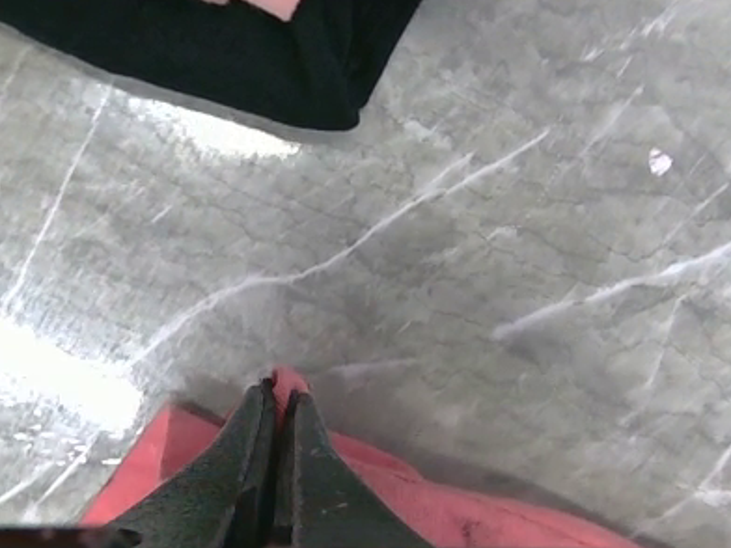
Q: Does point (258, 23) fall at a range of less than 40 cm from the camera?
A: yes
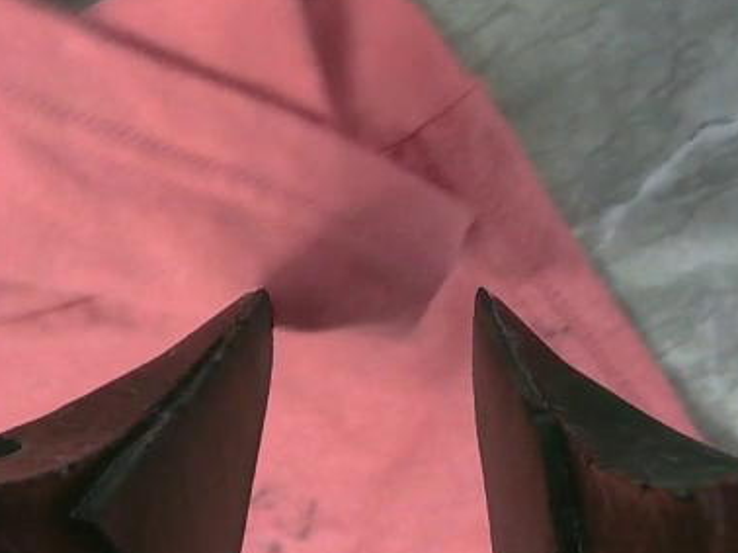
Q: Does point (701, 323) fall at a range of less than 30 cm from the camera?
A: yes
